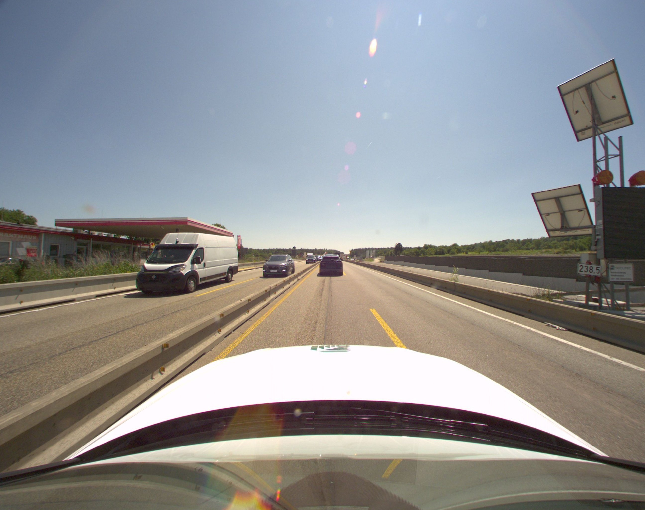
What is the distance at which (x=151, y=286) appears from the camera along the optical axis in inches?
395

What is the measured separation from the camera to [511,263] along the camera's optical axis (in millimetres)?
49590

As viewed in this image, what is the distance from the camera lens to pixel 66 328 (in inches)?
210

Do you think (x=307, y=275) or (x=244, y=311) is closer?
(x=244, y=311)

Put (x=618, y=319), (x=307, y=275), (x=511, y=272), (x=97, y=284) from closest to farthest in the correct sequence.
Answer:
(x=618, y=319) < (x=97, y=284) < (x=307, y=275) < (x=511, y=272)

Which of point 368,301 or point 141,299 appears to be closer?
point 368,301

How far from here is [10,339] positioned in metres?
4.57

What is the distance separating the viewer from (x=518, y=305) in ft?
21.8

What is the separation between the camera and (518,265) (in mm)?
47512

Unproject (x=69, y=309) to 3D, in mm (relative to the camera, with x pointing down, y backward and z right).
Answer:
(1650, -7240, -7737)

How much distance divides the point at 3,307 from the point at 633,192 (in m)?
16.3

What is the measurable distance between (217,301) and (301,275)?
28.8 feet

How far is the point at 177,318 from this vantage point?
5995 mm

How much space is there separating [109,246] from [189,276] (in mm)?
32678

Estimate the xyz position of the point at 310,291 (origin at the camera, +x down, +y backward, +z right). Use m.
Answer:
(1.57, -10.12, -0.67)

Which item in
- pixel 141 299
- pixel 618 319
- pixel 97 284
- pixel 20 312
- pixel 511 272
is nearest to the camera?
pixel 618 319

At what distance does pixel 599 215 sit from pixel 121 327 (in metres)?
11.2

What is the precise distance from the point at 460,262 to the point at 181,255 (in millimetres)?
73674

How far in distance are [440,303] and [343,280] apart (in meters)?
7.82

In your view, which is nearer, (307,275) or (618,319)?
(618,319)

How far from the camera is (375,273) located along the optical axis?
827 inches

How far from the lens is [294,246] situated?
68711 mm

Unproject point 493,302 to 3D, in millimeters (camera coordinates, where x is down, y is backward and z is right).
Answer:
(1512, -7500, 5188)
